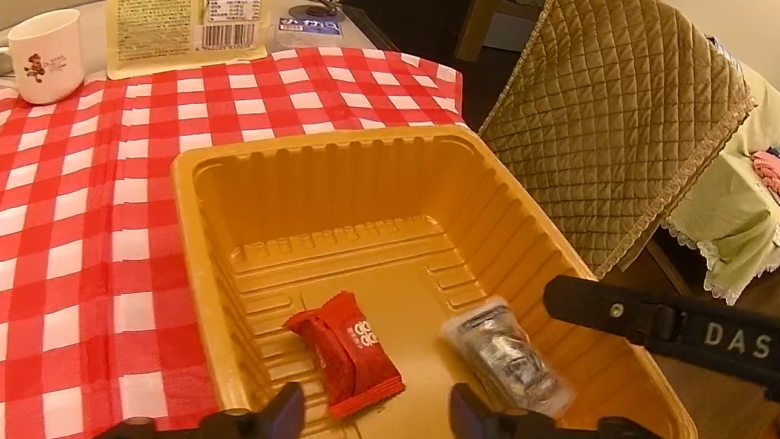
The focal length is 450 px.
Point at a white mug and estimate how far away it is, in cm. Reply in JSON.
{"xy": [49, 57], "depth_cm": 31.5}
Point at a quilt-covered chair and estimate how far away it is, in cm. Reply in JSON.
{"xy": [615, 111], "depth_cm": 66.2}
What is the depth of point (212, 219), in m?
0.257
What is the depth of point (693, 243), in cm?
148.7
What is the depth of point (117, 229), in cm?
27.5
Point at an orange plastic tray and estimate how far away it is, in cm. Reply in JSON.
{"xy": [192, 190], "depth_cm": 22.8}
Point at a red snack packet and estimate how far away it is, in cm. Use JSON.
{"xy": [352, 353], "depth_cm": 23.3}
